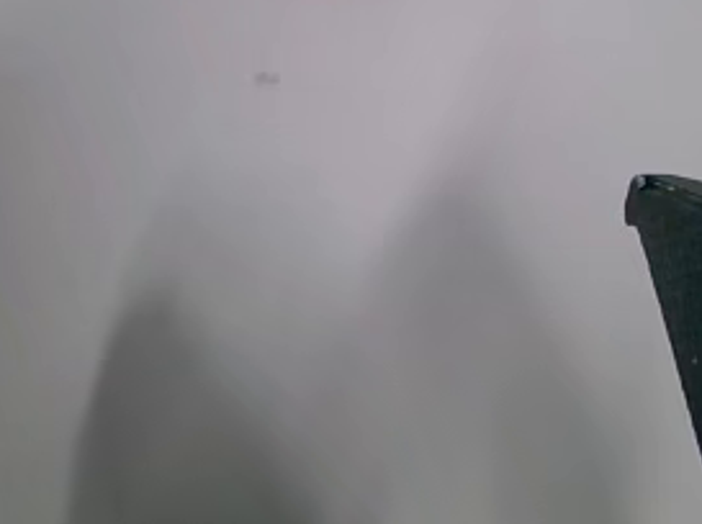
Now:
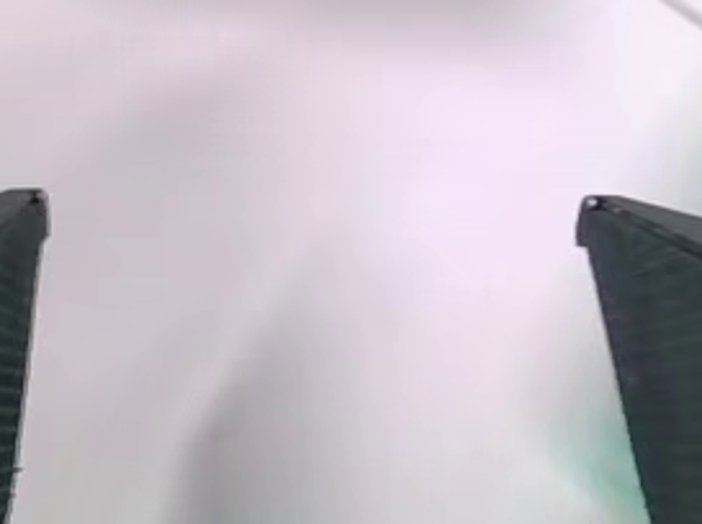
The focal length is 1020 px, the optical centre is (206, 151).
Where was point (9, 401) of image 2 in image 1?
on the gripper
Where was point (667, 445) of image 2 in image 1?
on the gripper
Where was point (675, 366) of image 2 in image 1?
on the gripper
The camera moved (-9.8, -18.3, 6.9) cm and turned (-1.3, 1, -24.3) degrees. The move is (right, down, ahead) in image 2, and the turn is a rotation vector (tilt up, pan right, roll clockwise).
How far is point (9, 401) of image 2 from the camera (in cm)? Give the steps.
Same point in image 1: it moves with the camera, so can't triangulate
Estimated depth ≈ 8.6 cm
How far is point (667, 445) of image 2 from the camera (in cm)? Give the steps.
Same point in image 1: it moves with the camera, so can't triangulate
Estimated depth ≈ 8.3 cm
